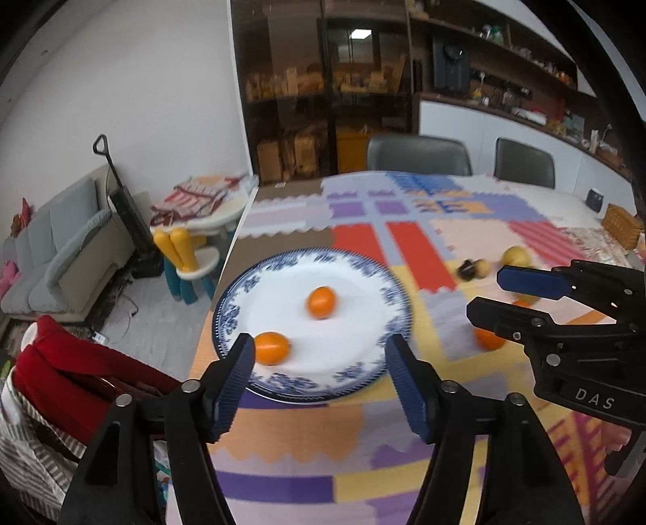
Looking at this photo, would you say the spot at pixel (357, 259) is nearer to the camera than the spot at pixel (294, 348)? No.
Looking at this photo, would you say the spot at pixel (391, 93) is nearer to the camera than the spot at pixel (491, 358)? No.
Looking at this photo, would you say the spot at pixel (213, 396) is nearer to the camera than the spot at pixel (256, 213)? Yes.
